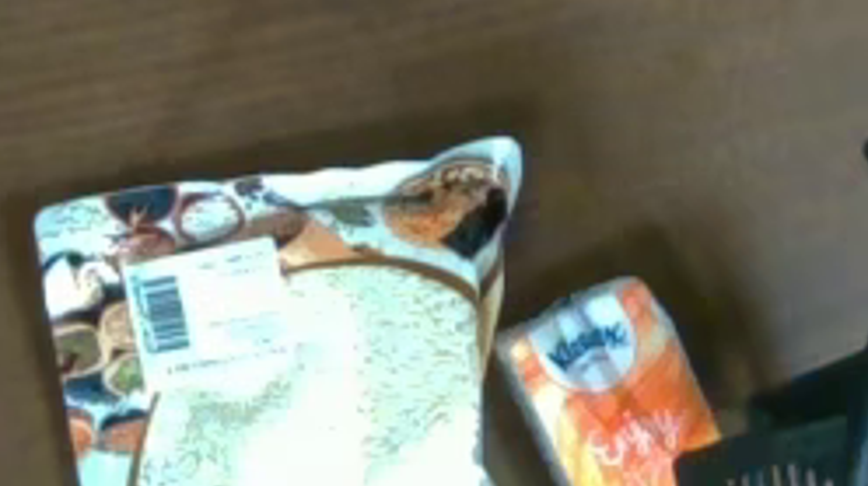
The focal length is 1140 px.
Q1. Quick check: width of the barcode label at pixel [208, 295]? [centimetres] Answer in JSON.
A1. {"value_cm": 5}

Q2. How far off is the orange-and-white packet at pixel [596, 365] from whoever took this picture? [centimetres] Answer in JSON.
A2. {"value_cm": 35}

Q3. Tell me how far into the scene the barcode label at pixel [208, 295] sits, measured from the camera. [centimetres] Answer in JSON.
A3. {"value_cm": 36}

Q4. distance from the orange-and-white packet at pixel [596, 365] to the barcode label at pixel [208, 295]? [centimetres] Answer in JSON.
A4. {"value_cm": 12}

